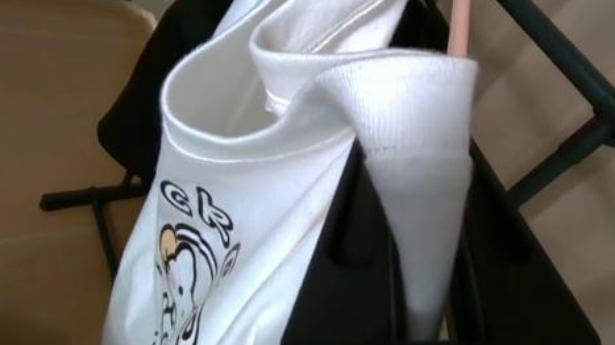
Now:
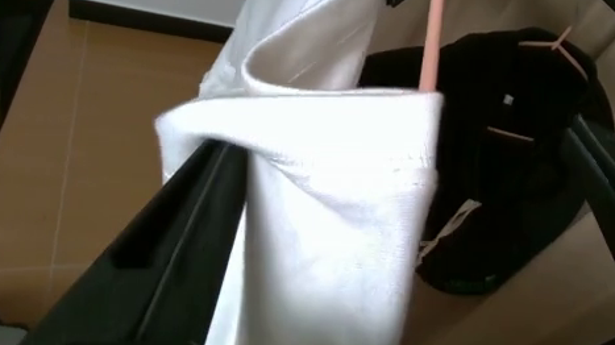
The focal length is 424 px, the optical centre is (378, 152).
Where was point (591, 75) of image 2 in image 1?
[435, 7]
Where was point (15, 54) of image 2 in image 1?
out of view
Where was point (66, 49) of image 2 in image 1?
out of view
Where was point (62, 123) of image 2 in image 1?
out of view
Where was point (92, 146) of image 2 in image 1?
out of view
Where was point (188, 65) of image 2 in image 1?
[15, 16]
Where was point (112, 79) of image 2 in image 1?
out of view
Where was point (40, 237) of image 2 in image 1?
out of view
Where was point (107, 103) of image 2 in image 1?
out of view
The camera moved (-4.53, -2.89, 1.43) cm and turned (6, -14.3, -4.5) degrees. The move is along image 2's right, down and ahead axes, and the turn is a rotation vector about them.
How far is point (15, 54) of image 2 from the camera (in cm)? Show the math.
Same point in image 1: out of view, so can't triangulate
Estimated depth: about 41.8 cm
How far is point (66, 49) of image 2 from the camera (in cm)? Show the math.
Same point in image 1: out of view, so can't triangulate
Estimated depth: about 154.1 cm
